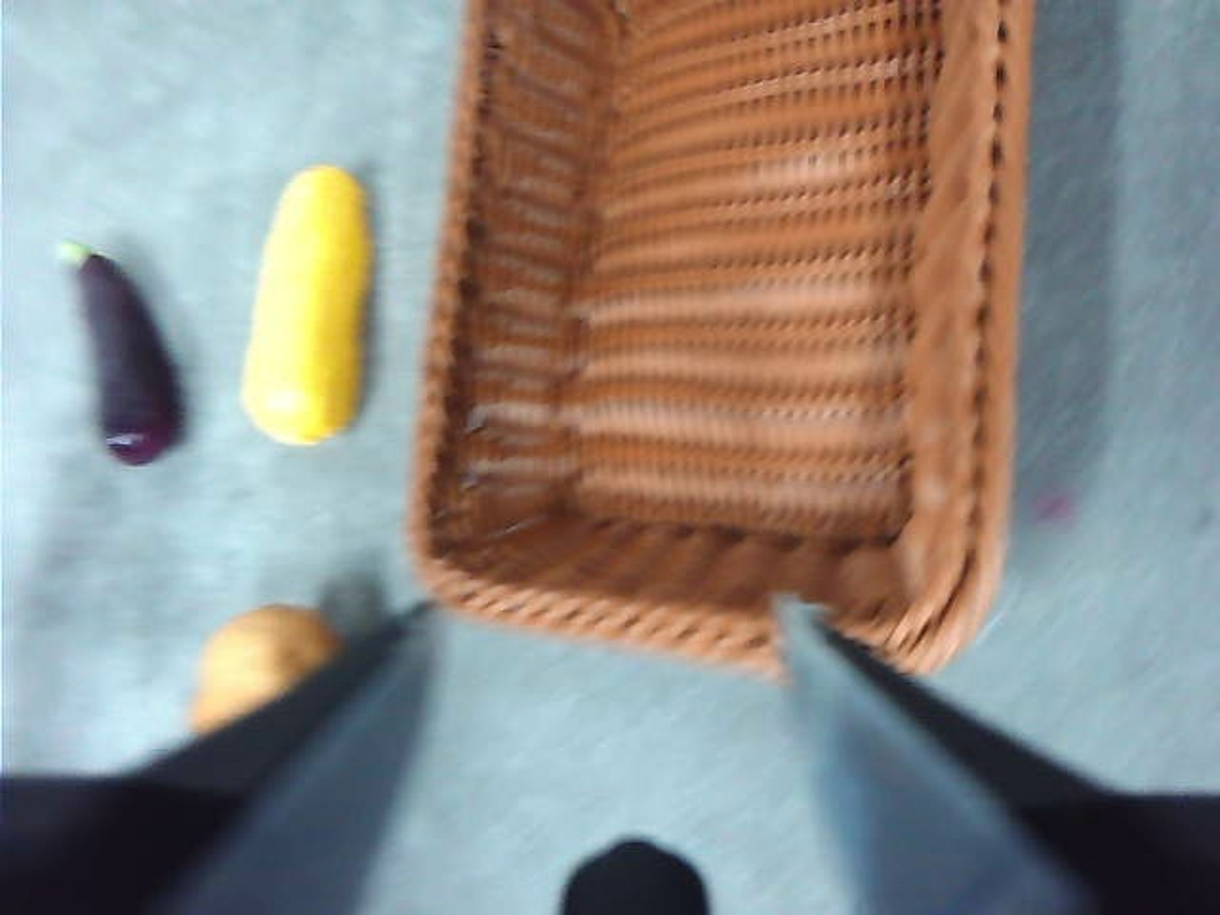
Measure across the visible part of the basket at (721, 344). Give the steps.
Physical span: about 18.1 cm
Edge pixels: (433, 313), (1014, 341)
Span in the image = sqrt((1014 - 433)^2 + (341 - 313)^2) = 582 px
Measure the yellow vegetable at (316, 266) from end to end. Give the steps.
Physical span: about 13.3 cm
Edge pixels: (294, 443), (329, 165)
Span in the image = sqrt((329 - 294)^2 + (443 - 165)^2) = 280 px
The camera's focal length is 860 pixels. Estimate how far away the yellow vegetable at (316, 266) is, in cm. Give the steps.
Distance = focal length * physical span / span in the image = 860 * 13.3 / 280 = 40.9 cm
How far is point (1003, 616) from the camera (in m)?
0.260
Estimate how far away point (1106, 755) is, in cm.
24.3
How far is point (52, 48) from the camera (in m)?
0.605
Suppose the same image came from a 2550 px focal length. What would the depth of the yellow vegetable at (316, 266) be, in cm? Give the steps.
Distance = focal length * physical span / span in the image = 2550 * 13.3 / 280 = 121.1 cm
